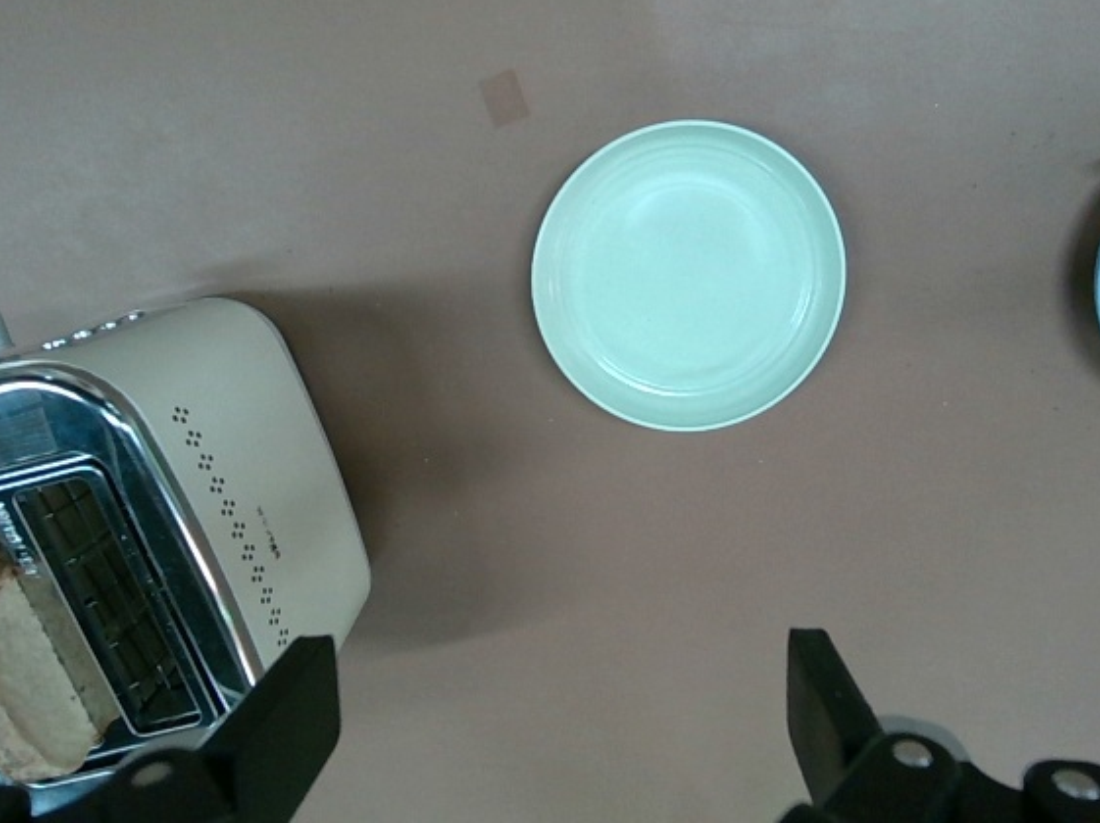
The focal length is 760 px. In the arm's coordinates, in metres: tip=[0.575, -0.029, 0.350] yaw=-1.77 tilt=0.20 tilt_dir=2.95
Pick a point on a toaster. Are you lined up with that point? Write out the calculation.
Toaster: pixel (163, 488)
Where the gripper would land: (599, 304)
Offset right in the image ≈ -0.199 m
Offset up in the image ≈ -0.045 m
Image right, in the arm's axes = (cos(yaw), sin(yaw)) = (cos(-1.77), sin(-1.77)) = (-0.198, -0.980)
Image up, in the arm's axes = (-sin(yaw), cos(yaw)) = (0.980, -0.198)
Move = offset right · image right + offset up · image up = -0.199 · (-0.198, -0.980) + (-0.045) · (0.980, -0.198) = (-0.005, 0.204) m
Target = tip + move = (0.575, -0.029) + (-0.005, 0.204) = (0.570, 0.175) m
Distance to move = √((-0.005)² + 0.204²) = 0.204 m
Lined up (within 0.02 m)? 0.204 ≥ 0.02, so no
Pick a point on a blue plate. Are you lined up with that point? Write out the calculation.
Blue plate: pixel (691, 259)
Where the gripper would land: (599, 304)
Offset right in the image ≈ 0.061 m
Offset up in the image ≈ 0.028 m
Image right, in the arm's axes = (cos(yaw), sin(yaw)) = (cos(-1.77), sin(-1.77)) = (-0.198, -0.980)
Image up, in the arm's axes = (-sin(yaw), cos(yaw)) = (0.980, -0.198)
Move = offset right · image right + offset up · image up = 0.061 · (-0.198, -0.980) + 0.028 · (0.980, -0.198) = (0.015, -0.065) m
Target = tip + move = (0.575, -0.029) + (0.015, -0.065) = (0.590, -0.094) m
Distance to move = √(0.015² + (-0.065)²) = 0.067 m
Lined up (within 0.02 m)? 0.067 ≥ 0.02, so no
